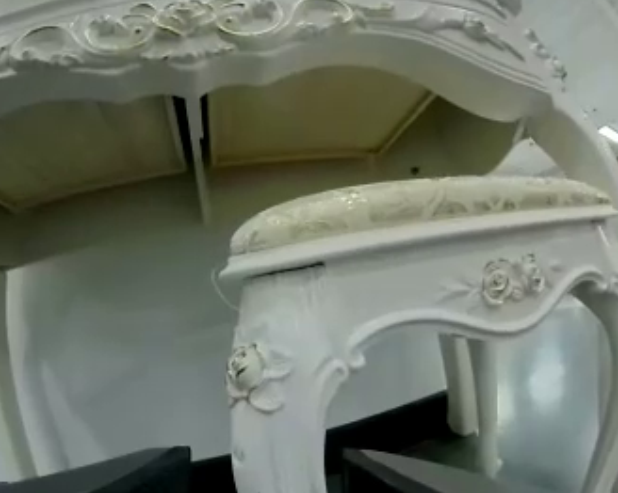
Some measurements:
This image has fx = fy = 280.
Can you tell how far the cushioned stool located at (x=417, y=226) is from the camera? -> 15.9 cm
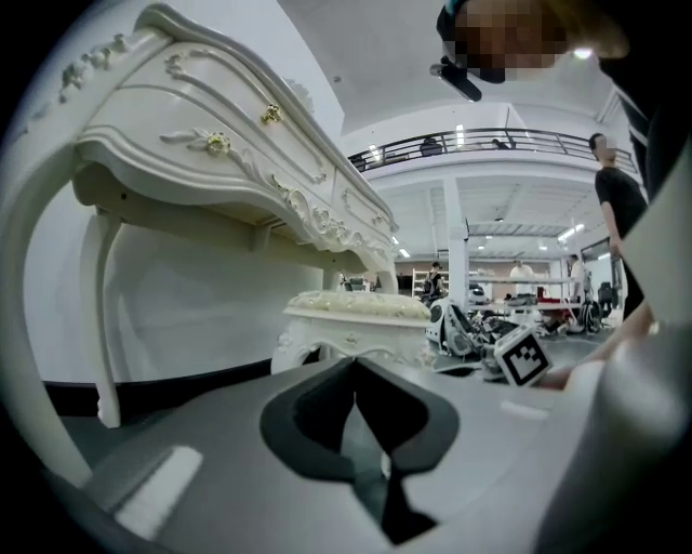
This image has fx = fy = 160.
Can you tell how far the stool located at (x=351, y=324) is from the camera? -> 27.2 cm
